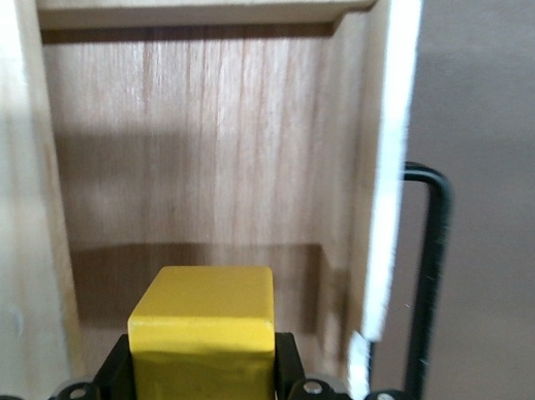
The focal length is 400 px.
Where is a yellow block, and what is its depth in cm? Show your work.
Pixel: (202, 353)
Opposite edges: (131, 354), (274, 354)
Apparent span = 274 - 131 = 143 px
True span ≈ 5.0 cm
Distance = focal length * true span / apparent span = 400 * 5.0 / 143 = 14.0 cm
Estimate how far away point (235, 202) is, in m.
0.202
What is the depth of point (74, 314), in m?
0.158
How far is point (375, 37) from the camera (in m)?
0.141
